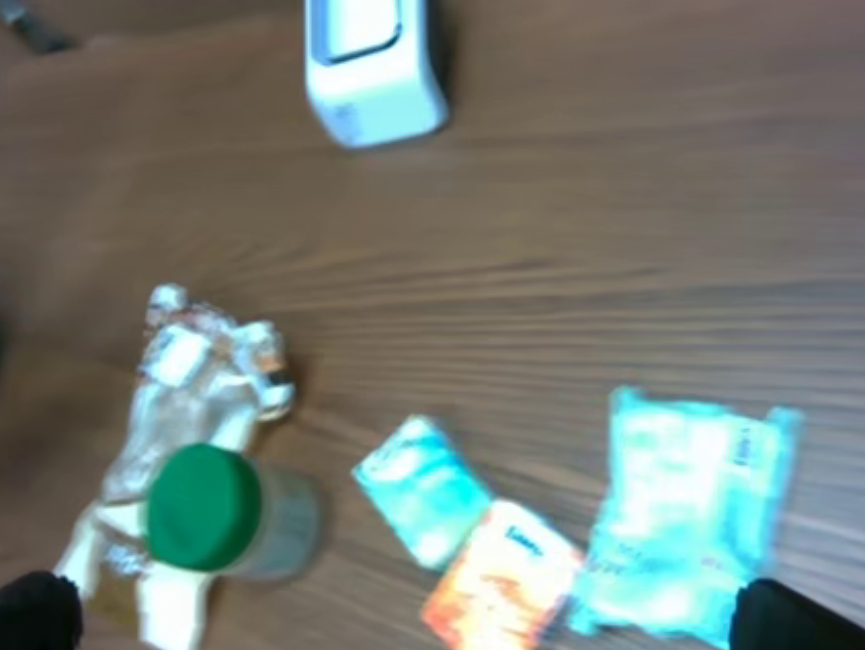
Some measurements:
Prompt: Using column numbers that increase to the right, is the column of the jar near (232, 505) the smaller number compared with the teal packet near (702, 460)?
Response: Yes

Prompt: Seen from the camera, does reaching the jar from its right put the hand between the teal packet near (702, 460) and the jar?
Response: Yes

